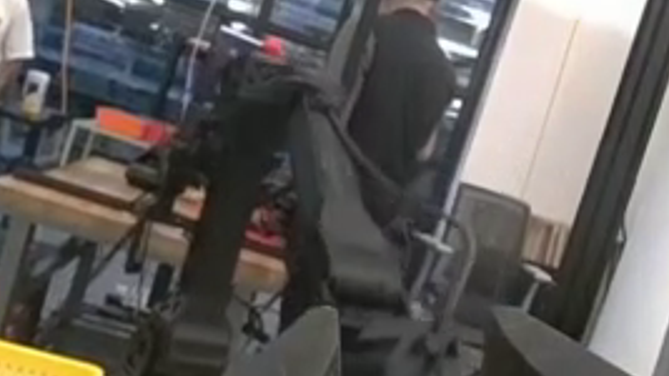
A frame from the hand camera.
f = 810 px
(1) Depth to point 532,372, please. Use inches. No need to be exact. Leave out the unit.
Solution: 3
(2) how far is point 447,362 from point 557,211 in real life
Use inches. No need to be exact. Leave out the unit.
Solution: 157
(3) depth of point 129,48
Use inches. No need to be exact. Leave out the unit.
Solution: 165
(4) What distance separates point 504,352 from the camera? Use inches. No need to be exact. Leave out the unit.
Solution: 4
